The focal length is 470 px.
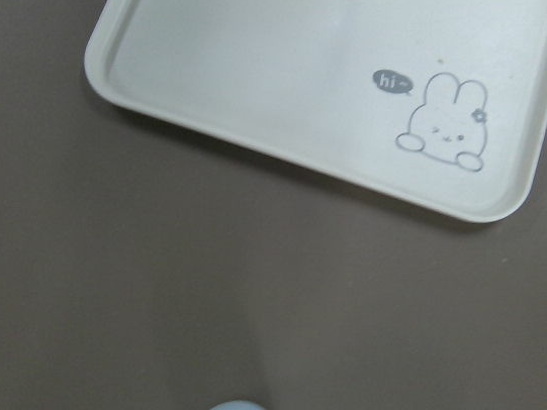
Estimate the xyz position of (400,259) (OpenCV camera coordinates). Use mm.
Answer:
(83, 35, 303)

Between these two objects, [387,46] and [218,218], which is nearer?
[218,218]

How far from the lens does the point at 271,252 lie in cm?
30.4

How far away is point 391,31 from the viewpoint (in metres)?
0.333

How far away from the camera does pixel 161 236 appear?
307mm

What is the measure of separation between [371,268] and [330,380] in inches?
2.96

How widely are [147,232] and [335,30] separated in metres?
0.192

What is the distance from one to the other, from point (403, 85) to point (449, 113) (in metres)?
0.037

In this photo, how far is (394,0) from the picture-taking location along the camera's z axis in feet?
1.109

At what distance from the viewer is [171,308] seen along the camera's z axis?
29.8 cm

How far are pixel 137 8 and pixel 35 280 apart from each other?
0.657 ft

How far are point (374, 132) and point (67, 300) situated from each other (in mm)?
230

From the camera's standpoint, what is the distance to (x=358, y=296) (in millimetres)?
298

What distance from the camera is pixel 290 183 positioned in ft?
1.028

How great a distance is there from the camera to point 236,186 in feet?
1.028

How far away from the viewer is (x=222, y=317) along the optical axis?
11.67 inches

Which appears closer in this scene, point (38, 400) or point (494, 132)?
point (38, 400)

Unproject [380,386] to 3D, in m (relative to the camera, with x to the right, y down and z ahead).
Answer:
(0.067, 0.113, 0.287)

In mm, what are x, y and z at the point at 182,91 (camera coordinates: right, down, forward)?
(-63, -79, 326)

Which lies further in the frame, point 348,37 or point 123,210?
point 348,37

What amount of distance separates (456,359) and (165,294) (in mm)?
189
